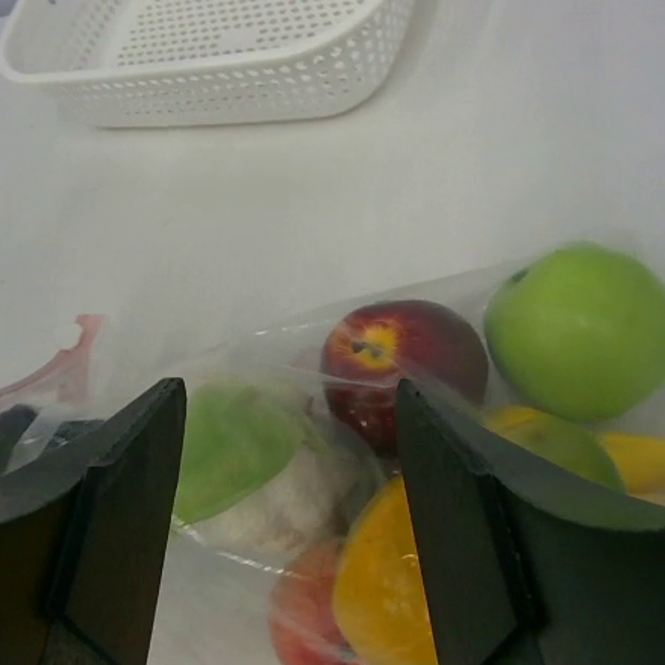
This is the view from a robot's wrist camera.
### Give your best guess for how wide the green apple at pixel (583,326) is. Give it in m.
Around 0.073 metres, I'd say.

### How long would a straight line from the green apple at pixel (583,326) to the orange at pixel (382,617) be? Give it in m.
Straight line: 0.139 metres.

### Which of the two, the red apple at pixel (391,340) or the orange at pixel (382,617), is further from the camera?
That would be the red apple.

